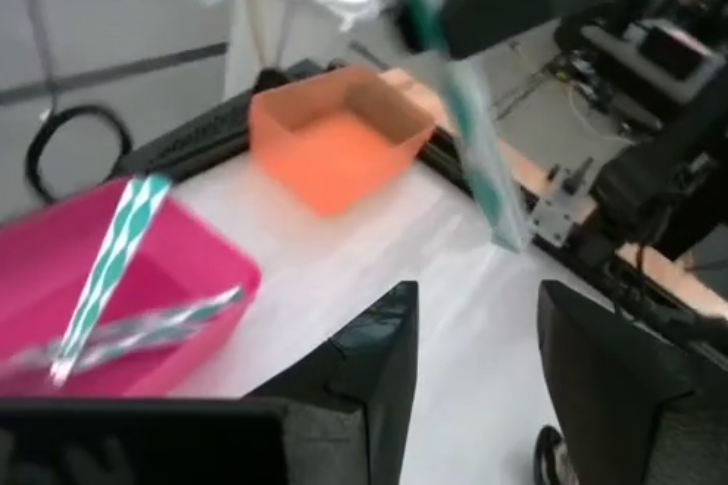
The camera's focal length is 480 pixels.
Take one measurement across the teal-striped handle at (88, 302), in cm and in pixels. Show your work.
Actual span ≈ 13.6 cm
Edge pixels: (50, 380), (153, 175)
Span in the image = √((153 − 50)² + (380 − 175)²) = 229 px
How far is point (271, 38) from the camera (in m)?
1.55
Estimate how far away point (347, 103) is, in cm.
60.0
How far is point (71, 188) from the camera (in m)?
1.25
